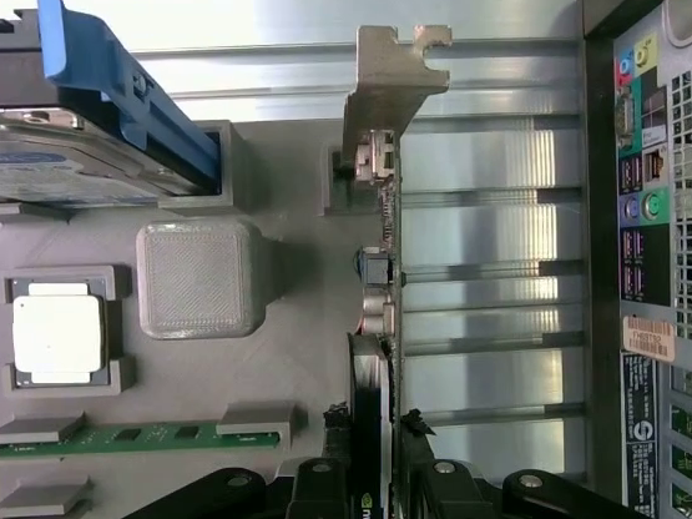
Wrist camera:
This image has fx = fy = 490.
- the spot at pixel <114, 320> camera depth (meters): 0.249
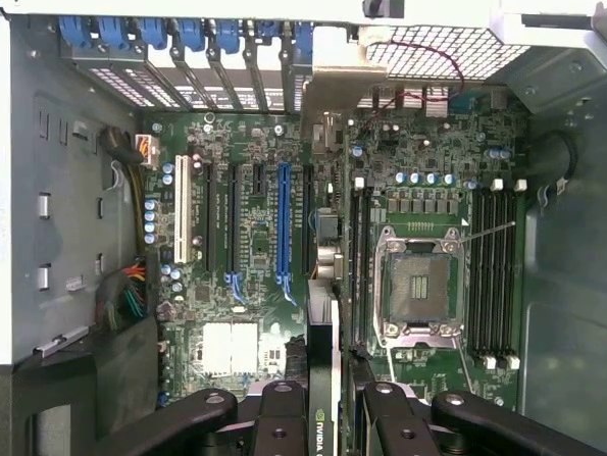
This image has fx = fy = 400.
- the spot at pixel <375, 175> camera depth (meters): 0.336
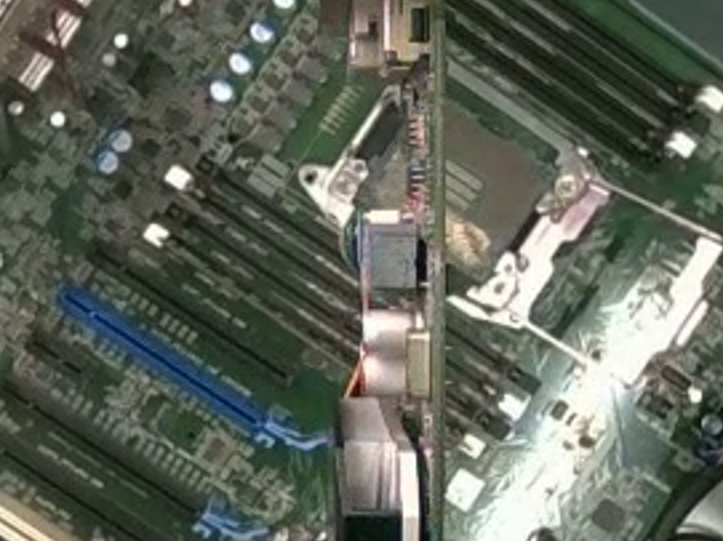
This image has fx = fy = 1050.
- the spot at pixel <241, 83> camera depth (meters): 0.393
